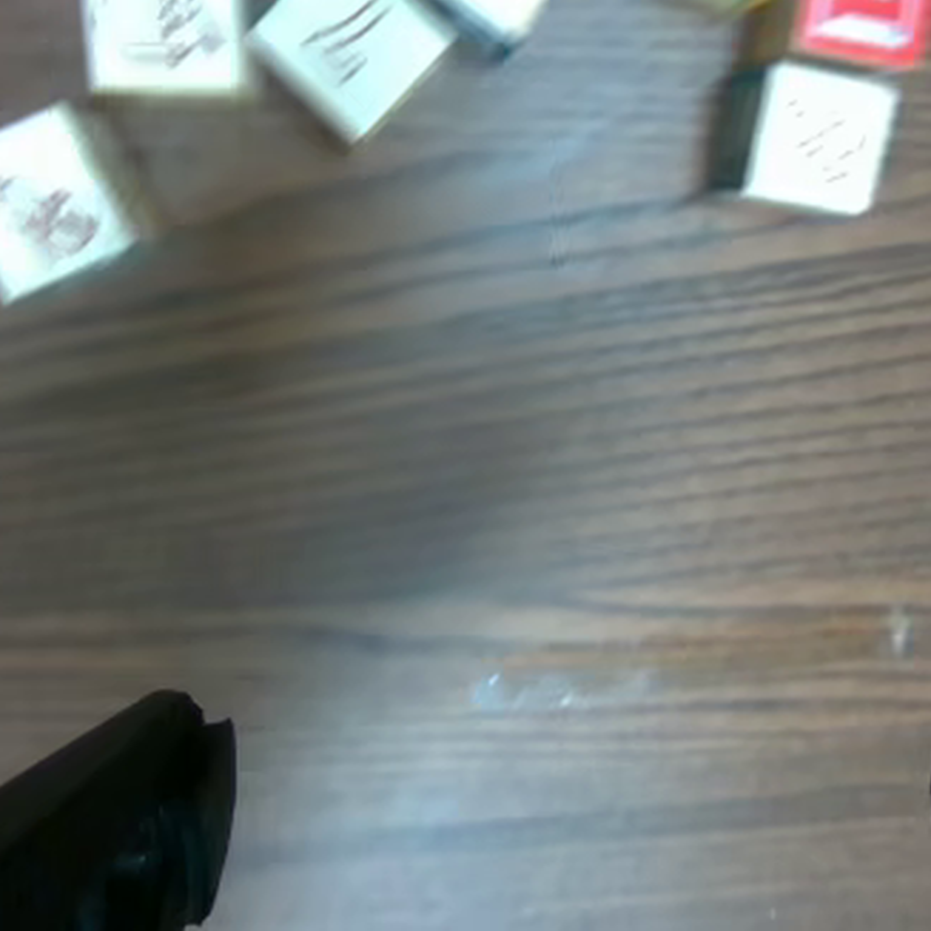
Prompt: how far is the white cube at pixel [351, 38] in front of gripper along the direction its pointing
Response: 13.4 cm

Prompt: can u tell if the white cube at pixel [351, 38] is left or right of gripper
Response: Left

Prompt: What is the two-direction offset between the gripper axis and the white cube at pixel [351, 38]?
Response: Left: 4.1 cm; up: 5.9 cm

